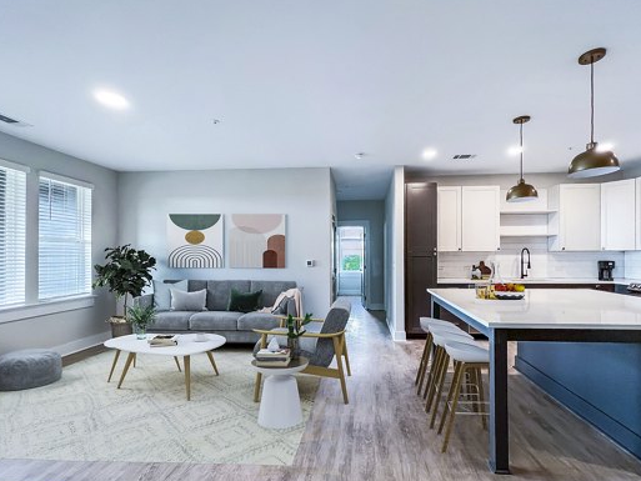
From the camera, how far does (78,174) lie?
17.2 feet

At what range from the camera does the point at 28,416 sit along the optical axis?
9.63 feet

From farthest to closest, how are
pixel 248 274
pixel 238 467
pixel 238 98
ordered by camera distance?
pixel 248 274 > pixel 238 98 > pixel 238 467

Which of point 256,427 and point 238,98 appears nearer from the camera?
point 256,427

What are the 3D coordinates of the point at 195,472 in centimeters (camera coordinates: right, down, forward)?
(-73, 137, 211)

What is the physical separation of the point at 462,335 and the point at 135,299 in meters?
4.35

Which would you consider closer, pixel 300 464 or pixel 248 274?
pixel 300 464

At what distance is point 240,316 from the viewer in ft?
15.7

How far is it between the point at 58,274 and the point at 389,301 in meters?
5.01

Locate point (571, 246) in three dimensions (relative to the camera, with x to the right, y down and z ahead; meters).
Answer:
(3.86, 0.10, 5.35)

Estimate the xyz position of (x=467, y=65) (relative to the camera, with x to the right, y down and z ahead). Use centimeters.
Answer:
(106, -125, 260)

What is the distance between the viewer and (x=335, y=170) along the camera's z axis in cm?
581

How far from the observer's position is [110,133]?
164 inches

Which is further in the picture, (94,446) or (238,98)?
(238,98)

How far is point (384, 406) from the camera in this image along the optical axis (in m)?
2.94

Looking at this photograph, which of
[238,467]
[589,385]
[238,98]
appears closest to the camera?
[238,467]

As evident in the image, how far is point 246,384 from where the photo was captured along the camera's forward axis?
3553 mm

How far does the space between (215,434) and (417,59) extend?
9.84ft

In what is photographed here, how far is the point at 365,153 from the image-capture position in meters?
4.82

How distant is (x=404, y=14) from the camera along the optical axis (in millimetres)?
2101

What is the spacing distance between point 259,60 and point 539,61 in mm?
1963

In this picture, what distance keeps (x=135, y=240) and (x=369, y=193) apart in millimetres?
4551

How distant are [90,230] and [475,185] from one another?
19.3 feet
